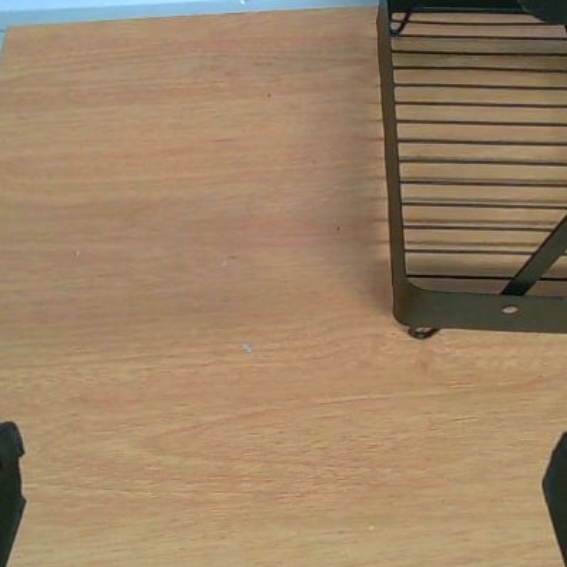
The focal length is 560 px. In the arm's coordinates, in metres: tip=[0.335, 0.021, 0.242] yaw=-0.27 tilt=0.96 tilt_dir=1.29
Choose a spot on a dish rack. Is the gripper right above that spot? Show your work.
Dish rack: at (564, 193)
Going straight down, the gripper lands at: (282, 534)
Error right in the image ≈ 0.200 m
Error up in the image ≈ 0.220 m
Image right, in the arm's axes = (cos(yaw), sin(yaw)) = (cos(-0.27), sin(-0.27)) = (0.964, -0.267)
Image up, in the arm's axes = (-sin(yaw), cos(yaw)) = (0.267, 0.964)
Move = error right × image right + error up × image up = 0.200 × (0.964, -0.267) + 0.220 × (0.267, 0.964) = (0.252, 0.159) m
Target = tip + move = (0.335, 0.021) + (0.252, 0.159) = (0.587, 0.180) m
Distance to move = √(0.252² + 0.159²) = 0.298 m
Lined up (within 0.02 m)? 0.298 ≥ 0.02, so no
